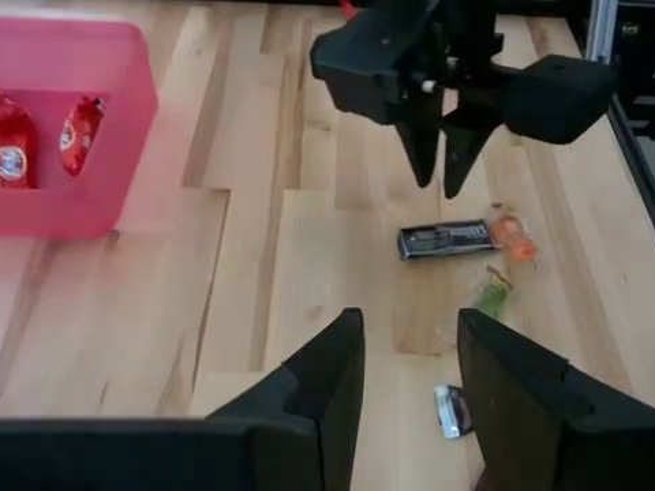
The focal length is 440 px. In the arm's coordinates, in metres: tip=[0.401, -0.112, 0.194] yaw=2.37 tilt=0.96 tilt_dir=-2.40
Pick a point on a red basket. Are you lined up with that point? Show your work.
Red basket: at (55, 217)
Spot straight below the gripper: (363, 461)
Error right in the picture ≈ -0.222 m
Error up in the picture ≈ 0.148 m
Picture right, in the arm's axes = (cos(yaw), sin(yaw)) = (cos(2.37), sin(2.37)) = (-0.717, 0.697)
Picture up, in the arm's axes = (-sin(yaw), cos(yaw)) = (-0.697, -0.717)
Move = error right × picture right + error up × picture up = -0.222 × (-0.717, 0.697) + 0.148 × (-0.697, -0.717) = (0.056, -0.261) m
Target = tip + move = (0.401, -0.112) + (0.056, -0.261) = (0.457, -0.373) m
Distance to move = √(0.056² + (-0.261)²) = 0.267 m
Lined up (within 0.02 m)? 0.267 ≥ 0.02, so no
